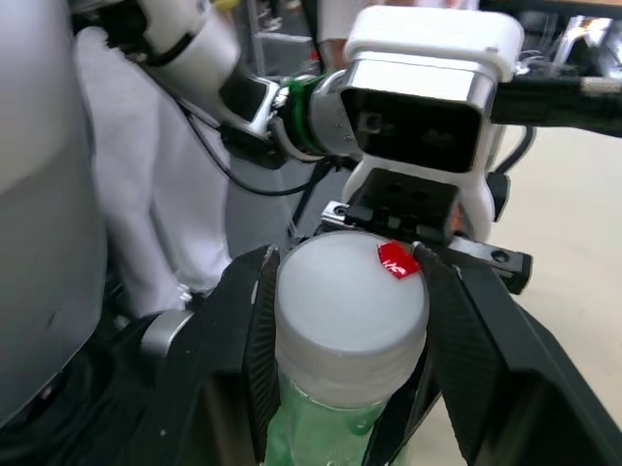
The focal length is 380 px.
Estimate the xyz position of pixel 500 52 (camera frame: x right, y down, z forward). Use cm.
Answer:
(4.8, -4.5, 9.6)

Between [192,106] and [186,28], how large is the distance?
69 mm

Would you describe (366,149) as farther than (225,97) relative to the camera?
No

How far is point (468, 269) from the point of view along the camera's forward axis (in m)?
0.079

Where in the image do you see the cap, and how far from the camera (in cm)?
[349, 306], 8.9 cm

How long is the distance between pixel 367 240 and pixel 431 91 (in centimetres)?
4.2

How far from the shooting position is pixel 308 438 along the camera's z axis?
4.29 inches

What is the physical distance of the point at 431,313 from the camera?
0.291 ft

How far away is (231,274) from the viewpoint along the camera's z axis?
0.278 ft

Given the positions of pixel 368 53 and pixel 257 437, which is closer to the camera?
pixel 257 437

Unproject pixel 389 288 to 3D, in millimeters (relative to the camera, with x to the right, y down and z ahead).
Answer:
(19, 14, 92)

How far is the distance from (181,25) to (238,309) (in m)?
0.250

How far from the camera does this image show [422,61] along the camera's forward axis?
10.4cm

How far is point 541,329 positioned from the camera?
0.064 meters

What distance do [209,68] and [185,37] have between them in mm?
29

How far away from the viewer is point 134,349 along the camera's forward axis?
417mm

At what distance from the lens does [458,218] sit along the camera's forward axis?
0.141 metres
